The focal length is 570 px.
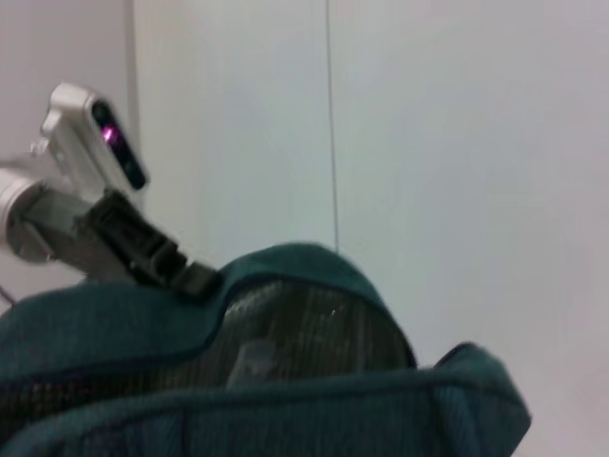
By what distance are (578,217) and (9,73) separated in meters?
1.159

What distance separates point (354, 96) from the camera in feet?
2.016

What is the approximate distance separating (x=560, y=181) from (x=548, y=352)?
135 millimetres

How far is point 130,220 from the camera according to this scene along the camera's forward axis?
1.174 feet

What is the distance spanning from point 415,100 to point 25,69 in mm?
981

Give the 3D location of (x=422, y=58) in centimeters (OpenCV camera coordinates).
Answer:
(10.3, -15.9, 53.3)

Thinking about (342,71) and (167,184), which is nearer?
(342,71)

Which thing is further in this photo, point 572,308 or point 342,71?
point 342,71

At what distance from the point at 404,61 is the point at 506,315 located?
9.96 inches

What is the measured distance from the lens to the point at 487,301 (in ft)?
1.639

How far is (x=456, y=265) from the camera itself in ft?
1.715

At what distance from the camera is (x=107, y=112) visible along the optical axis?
17.92 inches

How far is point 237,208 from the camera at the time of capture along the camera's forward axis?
2.763 feet

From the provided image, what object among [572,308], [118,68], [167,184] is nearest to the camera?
[572,308]

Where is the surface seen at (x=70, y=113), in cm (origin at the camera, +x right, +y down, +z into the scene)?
(-18.3, -9.0, 44.3)

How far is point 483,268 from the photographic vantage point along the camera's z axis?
1.637 feet

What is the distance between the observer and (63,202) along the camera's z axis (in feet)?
1.290
